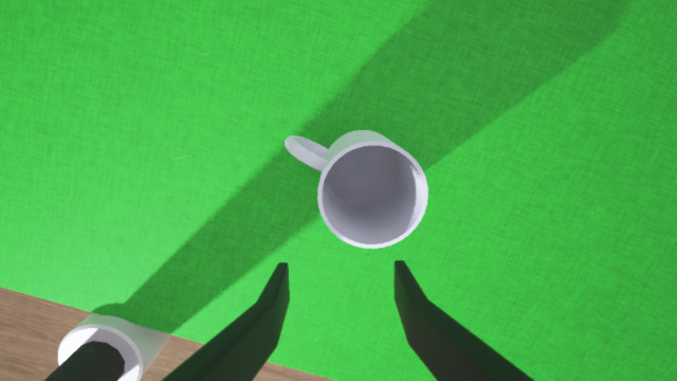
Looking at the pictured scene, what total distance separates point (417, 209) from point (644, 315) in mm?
332

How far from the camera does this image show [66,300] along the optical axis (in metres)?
0.407

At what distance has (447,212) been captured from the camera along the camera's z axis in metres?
0.388

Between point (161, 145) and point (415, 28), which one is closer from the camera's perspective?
point (415, 28)

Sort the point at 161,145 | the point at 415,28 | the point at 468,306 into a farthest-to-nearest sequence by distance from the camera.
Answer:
the point at 468,306, the point at 161,145, the point at 415,28

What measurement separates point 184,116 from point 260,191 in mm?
101

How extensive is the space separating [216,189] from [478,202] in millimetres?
266

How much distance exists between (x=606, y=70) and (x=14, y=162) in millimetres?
579

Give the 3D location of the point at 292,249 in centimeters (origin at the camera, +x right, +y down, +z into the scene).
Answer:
(-4.8, 6.1, 39.6)

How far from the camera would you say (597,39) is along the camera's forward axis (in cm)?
35.1

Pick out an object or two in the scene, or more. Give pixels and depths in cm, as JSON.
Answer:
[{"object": "mug", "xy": [365, 187], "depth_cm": 37.7}]

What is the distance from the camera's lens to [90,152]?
372mm

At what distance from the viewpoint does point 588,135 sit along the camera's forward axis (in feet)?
1.218

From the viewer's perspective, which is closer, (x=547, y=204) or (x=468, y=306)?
(x=547, y=204)

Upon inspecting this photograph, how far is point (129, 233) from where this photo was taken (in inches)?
15.38

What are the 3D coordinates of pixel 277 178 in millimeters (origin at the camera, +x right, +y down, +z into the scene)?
(-61, -12, 379)

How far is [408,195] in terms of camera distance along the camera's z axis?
1.038ft

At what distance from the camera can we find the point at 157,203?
1.260 feet
